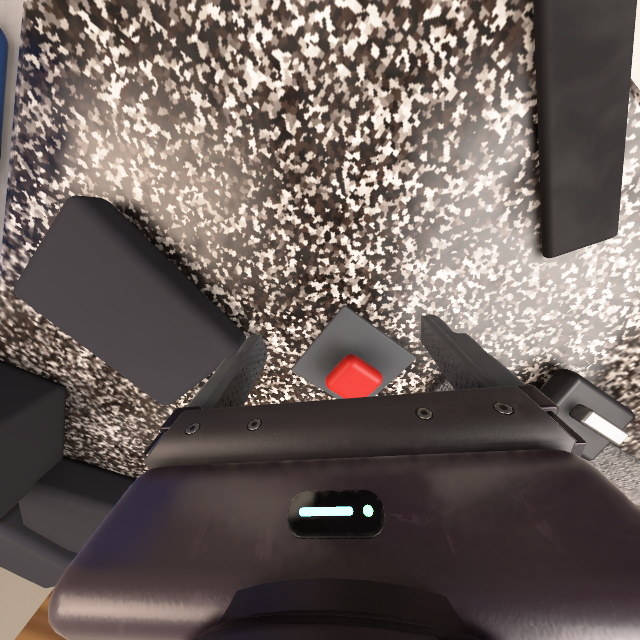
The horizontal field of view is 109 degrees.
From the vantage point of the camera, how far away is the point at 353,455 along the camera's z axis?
2.28 inches

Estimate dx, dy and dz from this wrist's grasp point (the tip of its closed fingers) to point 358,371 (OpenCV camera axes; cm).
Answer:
(2.2, 3.6, 5.0)

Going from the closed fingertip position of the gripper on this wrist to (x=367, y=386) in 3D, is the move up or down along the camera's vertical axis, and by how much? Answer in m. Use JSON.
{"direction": "down", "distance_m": 0.052}

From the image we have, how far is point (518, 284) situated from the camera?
0.210 metres

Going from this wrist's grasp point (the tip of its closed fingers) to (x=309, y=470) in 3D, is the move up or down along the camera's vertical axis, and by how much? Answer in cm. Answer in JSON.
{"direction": "down", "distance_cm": 2.3}

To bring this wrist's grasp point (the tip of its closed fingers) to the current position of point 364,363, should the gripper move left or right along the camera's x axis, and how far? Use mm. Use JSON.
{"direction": "right", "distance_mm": 28}

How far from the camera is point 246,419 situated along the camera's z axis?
0.239 feet

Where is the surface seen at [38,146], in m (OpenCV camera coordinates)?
(-0.235, -0.145, 0.190)

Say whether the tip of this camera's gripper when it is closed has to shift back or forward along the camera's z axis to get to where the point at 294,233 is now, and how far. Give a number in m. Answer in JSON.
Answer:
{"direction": "forward", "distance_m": 0.042}

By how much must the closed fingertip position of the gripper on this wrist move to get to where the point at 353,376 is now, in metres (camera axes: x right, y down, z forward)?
(0.018, 0.041, 0.053)

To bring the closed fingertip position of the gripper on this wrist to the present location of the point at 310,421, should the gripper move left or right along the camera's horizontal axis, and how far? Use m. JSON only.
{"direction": "left", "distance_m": 0.017}

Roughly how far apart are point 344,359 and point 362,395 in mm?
41

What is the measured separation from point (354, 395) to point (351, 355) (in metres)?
0.041

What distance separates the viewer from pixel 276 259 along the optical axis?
21.5cm

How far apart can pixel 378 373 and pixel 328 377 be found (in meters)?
0.049

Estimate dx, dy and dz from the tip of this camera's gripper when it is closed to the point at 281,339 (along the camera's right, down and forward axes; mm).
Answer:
(-56, 9, 87)

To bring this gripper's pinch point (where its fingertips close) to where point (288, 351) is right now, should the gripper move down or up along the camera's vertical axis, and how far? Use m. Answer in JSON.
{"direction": "down", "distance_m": 0.023}

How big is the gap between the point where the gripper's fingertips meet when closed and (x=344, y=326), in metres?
0.071

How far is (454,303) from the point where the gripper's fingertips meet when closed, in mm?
134

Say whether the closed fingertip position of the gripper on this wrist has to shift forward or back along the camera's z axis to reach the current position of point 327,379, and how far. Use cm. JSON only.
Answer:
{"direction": "forward", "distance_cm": 6.3}
